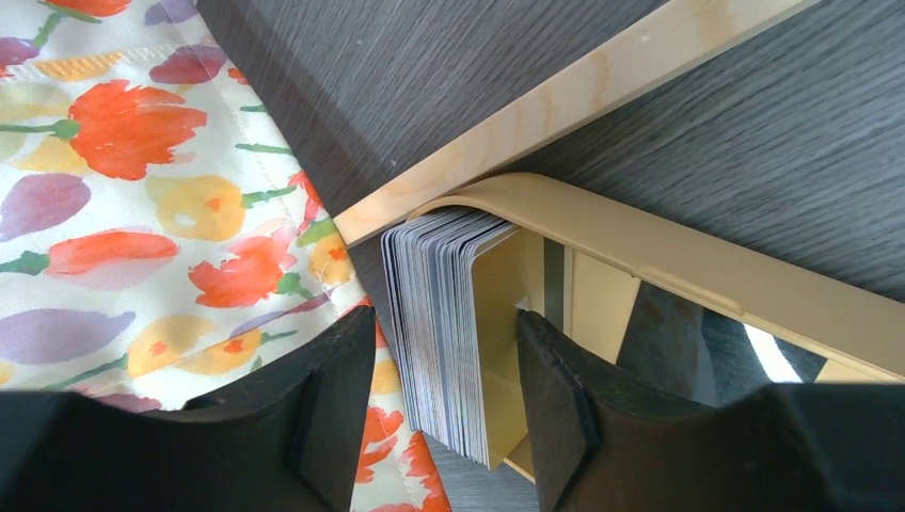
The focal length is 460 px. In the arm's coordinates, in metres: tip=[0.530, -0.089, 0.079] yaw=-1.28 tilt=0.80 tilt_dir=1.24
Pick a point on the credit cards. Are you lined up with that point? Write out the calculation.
Credit cards: pixel (444, 330)
Where the gripper would land if lowered vertically: (444, 313)
Offset right in the image: about 0.000 m
Offset up in the image: about -0.005 m
Image right, in the arm's axes = (cos(yaw), sin(yaw)) = (cos(-1.28), sin(-1.28)) = (0.287, -0.958)
Image up, in the arm's axes = (-sin(yaw), cos(yaw)) = (0.958, 0.287)
Move = offset right * image right + offset up * image up = 0.000 * (0.287, -0.958) + (-0.005) * (0.958, 0.287) = (-0.005, -0.001) m
Goal = tip + move = (0.530, -0.089) + (-0.005, -0.001) = (0.525, -0.090) m
Length of the move = sqrt((-0.005)^2 + (-0.001)^2) = 0.005 m
Lined up (within 0.02 m)? 0.005 < 0.02, so yes
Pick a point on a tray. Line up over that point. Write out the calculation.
Tray: pixel (694, 267)
Where the gripper would land if lowered vertically: (444, 313)
Offset right in the image: about 0.063 m
Offset up in the image: about 0.026 m
Image right, in the arm's axes = (cos(yaw), sin(yaw)) = (cos(-1.28), sin(-1.28)) = (0.287, -0.958)
Image up, in the arm's axes = (-sin(yaw), cos(yaw)) = (0.958, 0.287)
Move = offset right * image right + offset up * image up = 0.063 * (0.287, -0.958) + 0.026 * (0.958, 0.287) = (0.043, -0.053) m
Goal = tip + move = (0.530, -0.089) + (0.043, -0.053) = (0.573, -0.142) m
Length of the move = sqrt(0.043^2 + (-0.053)^2) = 0.068 m
Lined up already (within 0.02 m)? 0.068 >= 0.02, so no
